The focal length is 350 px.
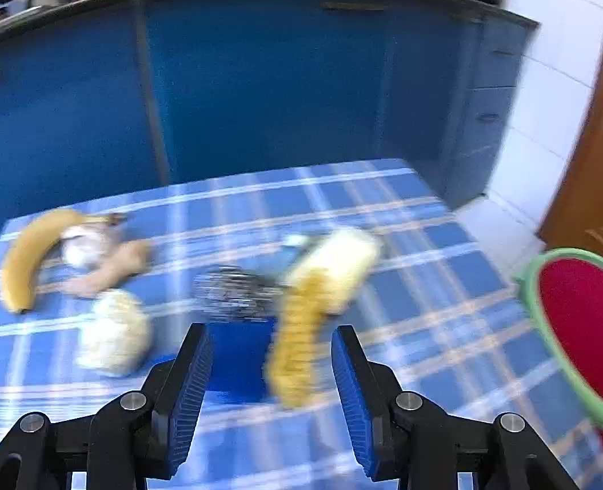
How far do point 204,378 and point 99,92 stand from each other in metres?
0.45

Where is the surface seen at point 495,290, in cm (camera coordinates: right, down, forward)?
(18.7, 4.3, 30.1)

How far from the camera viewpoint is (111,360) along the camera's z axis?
200mm

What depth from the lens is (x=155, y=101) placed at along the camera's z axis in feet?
1.46

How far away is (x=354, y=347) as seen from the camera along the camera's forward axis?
10.5 cm

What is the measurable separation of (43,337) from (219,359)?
0.18 meters

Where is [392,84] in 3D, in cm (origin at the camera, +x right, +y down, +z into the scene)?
(20.3, -34.5, 69.3)

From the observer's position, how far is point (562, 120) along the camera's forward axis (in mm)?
952

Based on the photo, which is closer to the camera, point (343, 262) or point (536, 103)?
point (343, 262)

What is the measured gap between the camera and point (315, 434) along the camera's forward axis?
0.20 metres

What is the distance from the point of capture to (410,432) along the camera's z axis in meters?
0.07

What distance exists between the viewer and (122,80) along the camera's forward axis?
39.6 centimetres

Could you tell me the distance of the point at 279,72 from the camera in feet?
1.74

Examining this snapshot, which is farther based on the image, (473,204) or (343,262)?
(473,204)

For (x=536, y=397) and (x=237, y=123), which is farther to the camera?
(x=237, y=123)

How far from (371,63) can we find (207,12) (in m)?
0.35

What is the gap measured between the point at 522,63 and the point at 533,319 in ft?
3.85
